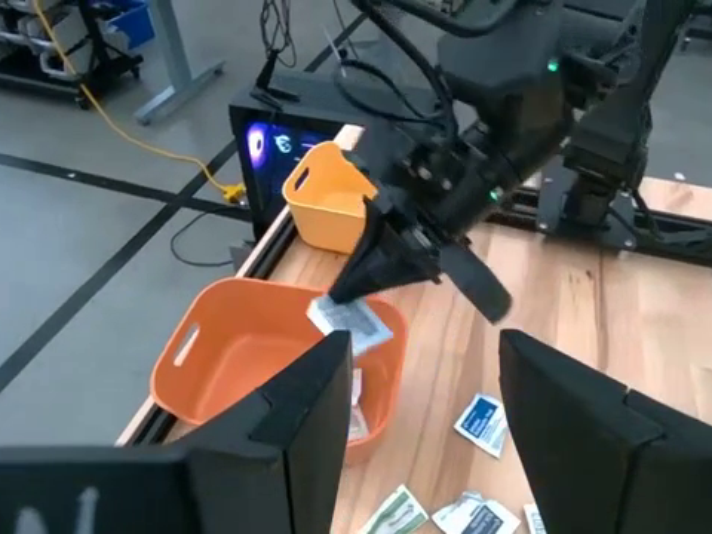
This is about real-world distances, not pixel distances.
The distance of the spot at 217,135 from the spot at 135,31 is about 1.1 m.
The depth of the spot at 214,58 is 3.1 m.
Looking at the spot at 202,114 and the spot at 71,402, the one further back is the spot at 202,114.
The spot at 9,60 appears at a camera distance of 2.7 m.
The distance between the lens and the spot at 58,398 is 1.4 m.
